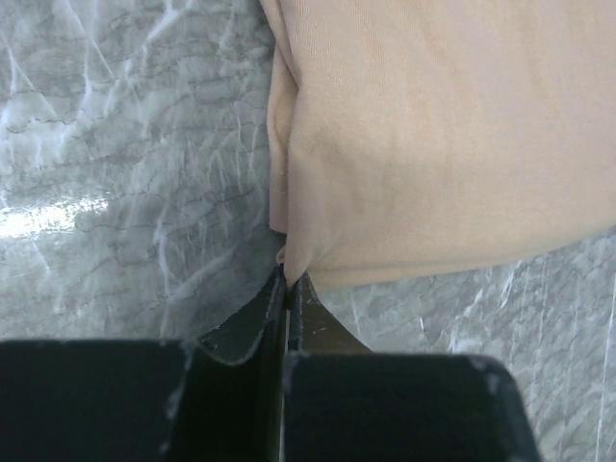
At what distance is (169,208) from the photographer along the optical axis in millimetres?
137

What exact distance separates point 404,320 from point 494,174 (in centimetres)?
8.1

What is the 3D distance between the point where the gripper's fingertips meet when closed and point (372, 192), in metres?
0.05

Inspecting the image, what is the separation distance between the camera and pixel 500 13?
0.18 m

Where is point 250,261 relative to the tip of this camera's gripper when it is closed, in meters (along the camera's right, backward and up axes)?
(-0.016, -0.001, 0.007)

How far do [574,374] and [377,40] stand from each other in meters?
0.24

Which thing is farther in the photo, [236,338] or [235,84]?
[235,84]

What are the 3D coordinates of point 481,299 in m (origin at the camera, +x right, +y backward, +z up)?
(0.095, -0.204, -0.036)

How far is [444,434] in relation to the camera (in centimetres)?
2.9

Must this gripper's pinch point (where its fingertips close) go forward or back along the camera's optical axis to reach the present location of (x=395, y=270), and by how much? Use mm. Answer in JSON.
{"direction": "forward", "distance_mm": 20}

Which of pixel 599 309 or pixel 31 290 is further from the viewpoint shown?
pixel 599 309

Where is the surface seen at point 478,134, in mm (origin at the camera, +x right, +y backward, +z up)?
(80, -174, 46)

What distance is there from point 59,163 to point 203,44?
6.7 cm

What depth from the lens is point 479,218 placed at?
174 millimetres

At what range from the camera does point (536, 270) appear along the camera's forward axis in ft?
0.73

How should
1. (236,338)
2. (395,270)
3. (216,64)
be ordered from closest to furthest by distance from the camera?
(236,338), (216,64), (395,270)

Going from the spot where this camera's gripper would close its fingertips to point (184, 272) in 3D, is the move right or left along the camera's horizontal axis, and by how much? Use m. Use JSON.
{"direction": "left", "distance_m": 0.039}

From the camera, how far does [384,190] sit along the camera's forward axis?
0.510 ft

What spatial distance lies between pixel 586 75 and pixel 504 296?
13.1 cm

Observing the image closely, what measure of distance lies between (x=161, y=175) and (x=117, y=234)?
2.5 cm

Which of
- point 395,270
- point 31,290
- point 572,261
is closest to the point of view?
point 31,290

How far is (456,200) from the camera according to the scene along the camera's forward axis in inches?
6.66

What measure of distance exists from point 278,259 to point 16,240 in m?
0.09

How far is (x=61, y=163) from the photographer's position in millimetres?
123

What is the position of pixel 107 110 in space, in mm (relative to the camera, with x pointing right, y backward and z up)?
(-68, -128, 42)

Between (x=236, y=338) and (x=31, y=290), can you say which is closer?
(x=236, y=338)

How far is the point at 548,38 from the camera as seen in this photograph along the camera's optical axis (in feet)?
0.64
